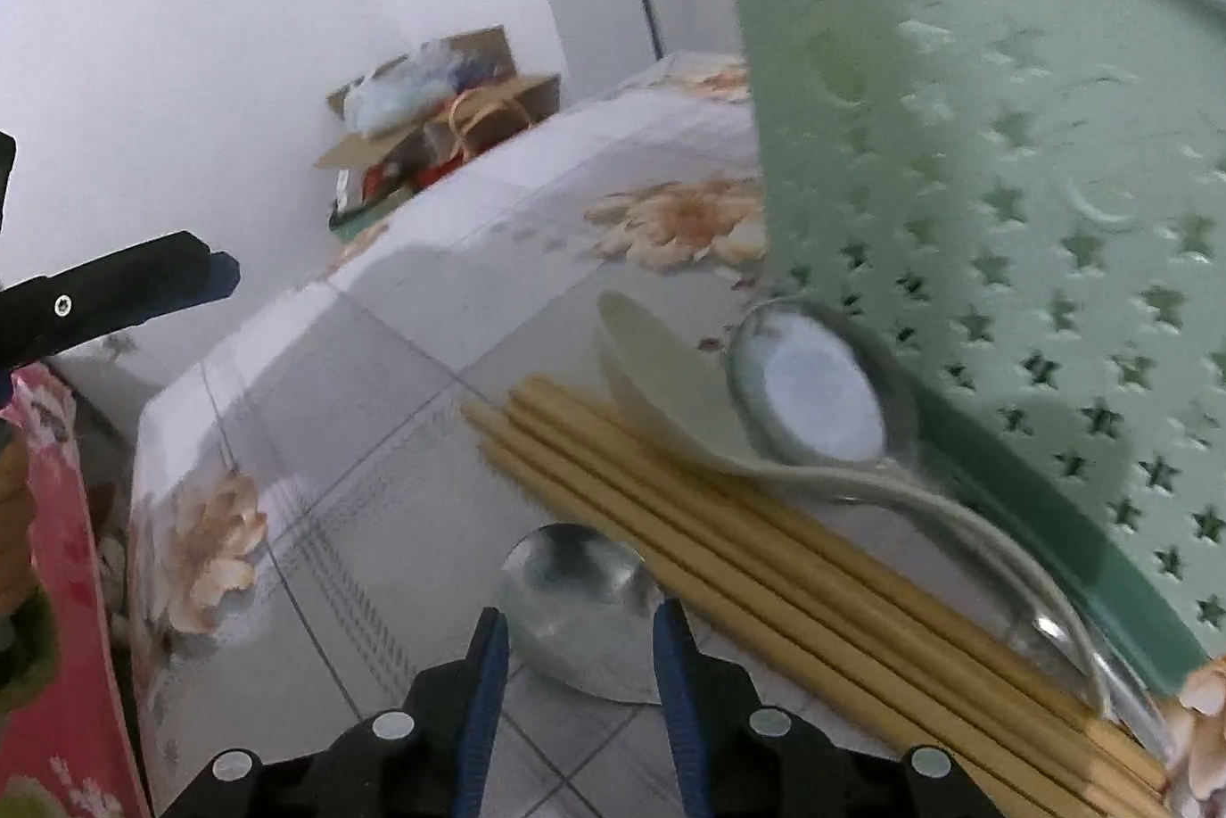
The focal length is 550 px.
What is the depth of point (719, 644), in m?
0.127
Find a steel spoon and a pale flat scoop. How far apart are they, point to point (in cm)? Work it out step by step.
Steel spoon: at (583, 605), depth ≈ 13.0 cm
Pale flat scoop: at (654, 382), depth ≈ 13.6 cm
Offset in the image plane ≈ 5.8 cm
Depth offset = 13.6 - 13.0 = 0.6 cm
Straight-line distance = √(offset in the image plane² + depth offset²) = √(5.8² + 0.6²) = 5.8 cm
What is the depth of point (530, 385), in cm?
18.5
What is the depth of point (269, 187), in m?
1.130
